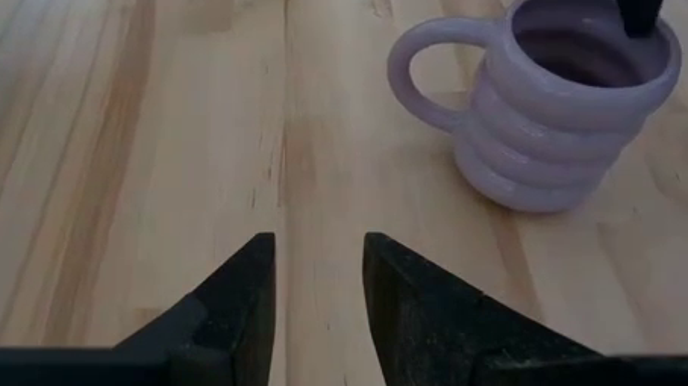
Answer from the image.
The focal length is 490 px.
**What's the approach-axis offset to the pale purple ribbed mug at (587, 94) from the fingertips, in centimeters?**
12.1 centimeters

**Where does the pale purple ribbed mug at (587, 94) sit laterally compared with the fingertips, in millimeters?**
right 126 millimeters

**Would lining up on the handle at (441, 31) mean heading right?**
yes

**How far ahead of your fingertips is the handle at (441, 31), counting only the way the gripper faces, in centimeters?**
17.0 centimeters

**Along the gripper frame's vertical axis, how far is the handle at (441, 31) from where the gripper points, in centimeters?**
up 3.8 centimeters

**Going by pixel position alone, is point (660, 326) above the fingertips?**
no

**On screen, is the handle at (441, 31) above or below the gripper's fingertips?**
above

